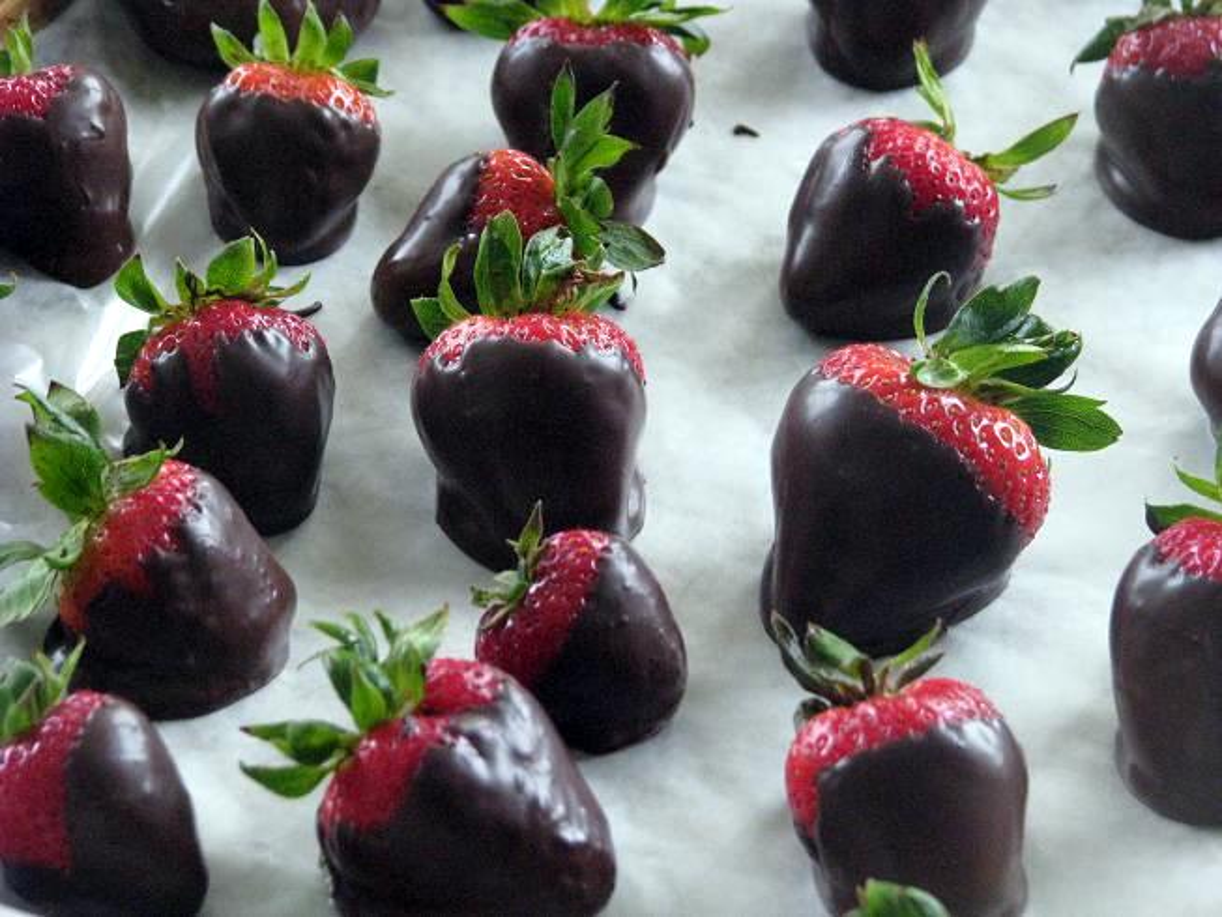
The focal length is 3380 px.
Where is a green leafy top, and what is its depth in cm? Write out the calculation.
Position in the image: (358, 691)
Edges: (268, 788), (440, 609)
Size in pixels = sqrt((440 - 268)**2 + (788 - 609)**2) = 248 px
True size ~ 3.4 cm
Distance = focal length * true size / size in pixels = 3380 * 3.4 / 248 = 46.3 cm
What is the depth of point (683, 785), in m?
0.512
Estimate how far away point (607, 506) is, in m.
0.536
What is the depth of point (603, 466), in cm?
53.1
